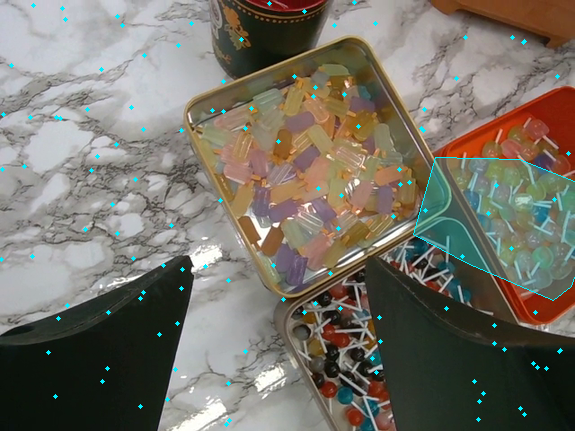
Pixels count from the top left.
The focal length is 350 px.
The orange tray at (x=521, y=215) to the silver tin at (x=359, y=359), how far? 23.6 cm
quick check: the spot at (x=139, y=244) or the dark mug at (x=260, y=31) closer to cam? the dark mug at (x=260, y=31)
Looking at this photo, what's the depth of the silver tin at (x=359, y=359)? 31.9 cm
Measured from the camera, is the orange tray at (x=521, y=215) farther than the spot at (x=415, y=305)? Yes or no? yes
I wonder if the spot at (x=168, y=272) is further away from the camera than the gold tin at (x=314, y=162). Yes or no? no
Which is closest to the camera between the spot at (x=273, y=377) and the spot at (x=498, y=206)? the spot at (x=273, y=377)
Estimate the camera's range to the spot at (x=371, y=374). 32.1 cm
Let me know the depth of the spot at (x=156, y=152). 32.6 cm
